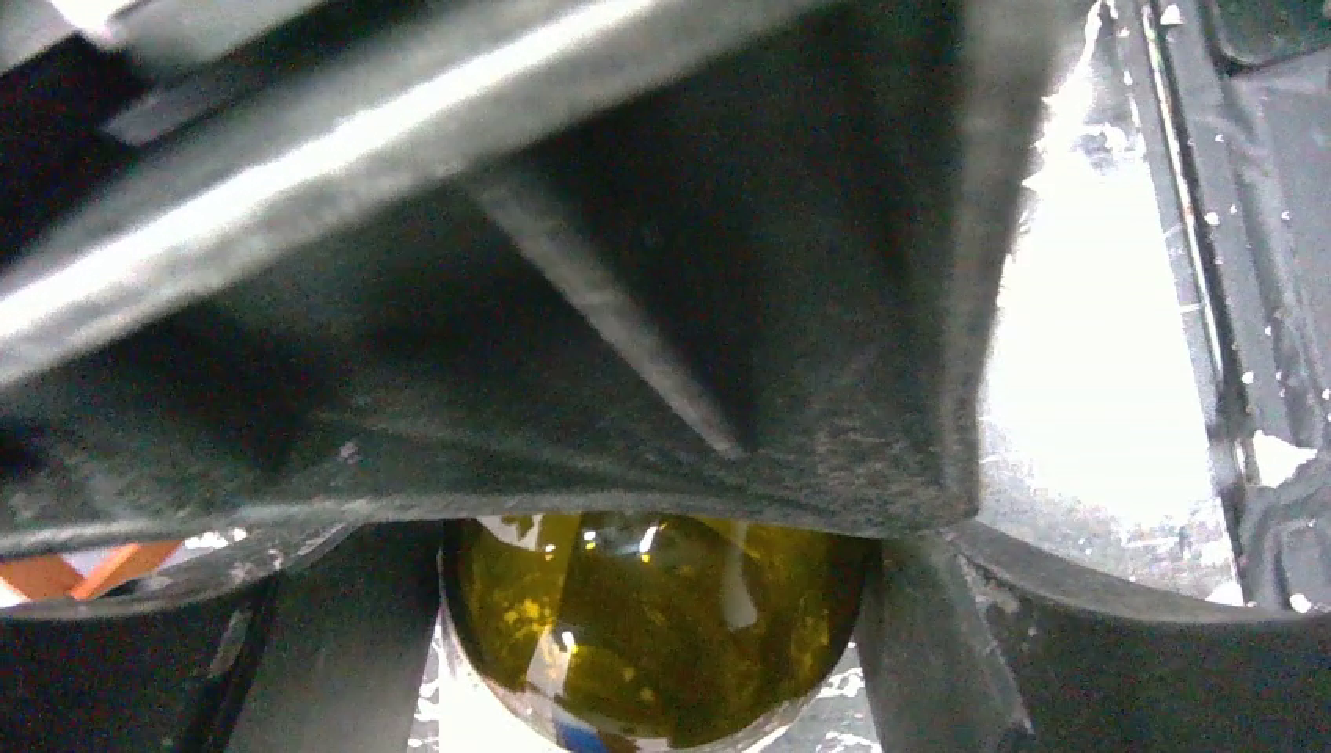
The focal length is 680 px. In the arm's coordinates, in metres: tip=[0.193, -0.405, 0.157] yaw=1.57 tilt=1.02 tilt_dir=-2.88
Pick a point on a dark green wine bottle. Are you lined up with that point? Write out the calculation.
Dark green wine bottle: at (653, 626)
Spot straight below the gripper: (642, 463)
Gap right in the picture ≈ 0.023 m
Gap up in the picture ≈ -0.021 m
Picture right, in the arm's axes = (cos(yaw), sin(yaw)) = (cos(1.57), sin(1.57)) = (0.001, 1.000)
Picture up, in the arm's axes = (-sin(yaw), cos(yaw)) = (-1.000, 0.001)
Move = gap right × picture right + gap up × picture up = 0.023 × (0.001, 1.000) + (-0.021) × (-1.000, 0.001) = (0.021, 0.023) m
New position = tip + move = (0.193, -0.405) + (0.021, 0.023) = (0.214, -0.382) m
Length of the move = √(0.021² + 0.023²) = 0.031 m
Lined up (within 0.02 m)? 0.031 ≥ 0.02, so no
